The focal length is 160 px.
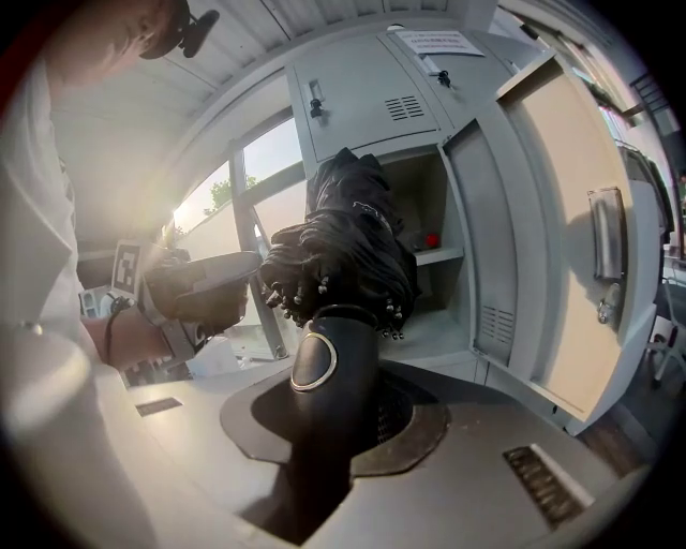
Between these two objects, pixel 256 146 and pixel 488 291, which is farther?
pixel 256 146

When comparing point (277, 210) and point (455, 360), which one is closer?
point (455, 360)

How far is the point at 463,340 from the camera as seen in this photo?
31.8cm

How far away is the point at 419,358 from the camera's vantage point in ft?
1.032

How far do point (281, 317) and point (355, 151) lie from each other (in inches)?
54.67

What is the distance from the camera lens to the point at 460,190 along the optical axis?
23.9 centimetres

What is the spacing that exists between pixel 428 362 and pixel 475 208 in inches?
12.80

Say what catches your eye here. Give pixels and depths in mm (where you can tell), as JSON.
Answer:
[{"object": "locker", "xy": [485, 323], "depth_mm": 248}, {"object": "umbrella", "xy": [345, 249]}]

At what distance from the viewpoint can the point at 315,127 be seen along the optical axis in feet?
0.956

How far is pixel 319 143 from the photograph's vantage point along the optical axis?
0.296m

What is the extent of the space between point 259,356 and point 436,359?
5.459 feet

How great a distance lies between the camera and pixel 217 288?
15.4 cm

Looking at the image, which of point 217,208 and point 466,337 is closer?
point 466,337

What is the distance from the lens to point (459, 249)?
309 mm

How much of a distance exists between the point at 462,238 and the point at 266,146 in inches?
66.80

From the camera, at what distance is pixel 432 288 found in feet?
2.105

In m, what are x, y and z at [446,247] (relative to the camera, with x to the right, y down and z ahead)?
(0.295, -0.078, 0.405)

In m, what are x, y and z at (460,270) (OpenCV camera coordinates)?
(0.287, -0.010, 0.340)
